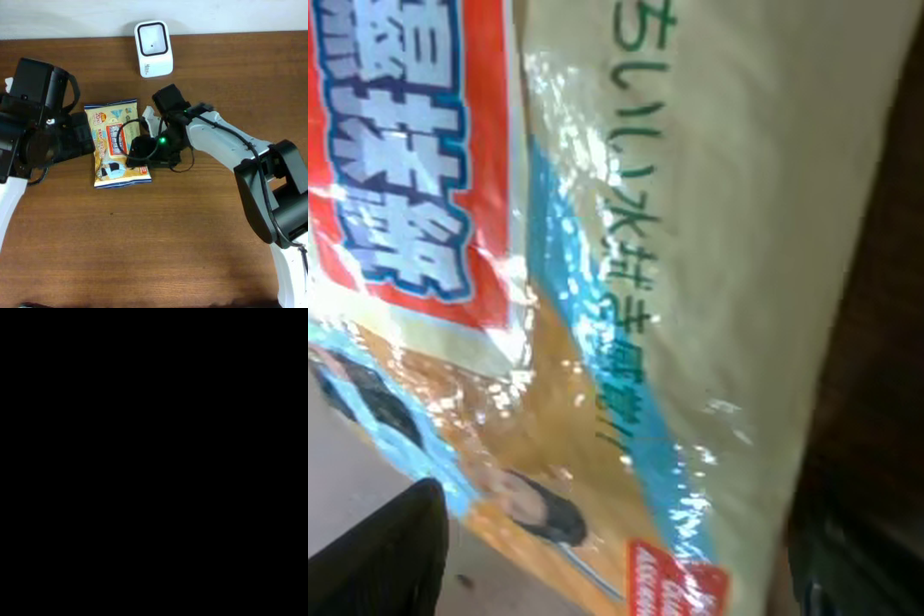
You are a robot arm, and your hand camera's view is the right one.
1. In the end effector's frame, what displacement reaches the packet at (591, 255), in centimetres?
0.3 to the left, 4.8 up, 0.6 back
